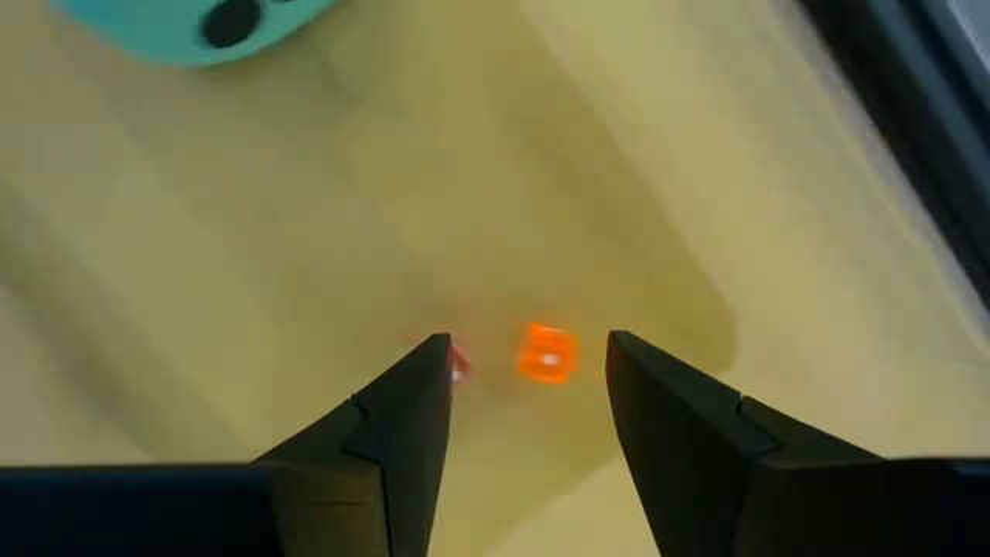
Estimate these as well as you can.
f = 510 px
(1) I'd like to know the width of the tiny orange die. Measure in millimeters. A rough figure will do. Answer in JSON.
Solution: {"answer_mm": 19}
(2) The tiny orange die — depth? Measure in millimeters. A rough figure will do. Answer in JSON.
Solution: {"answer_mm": 158}
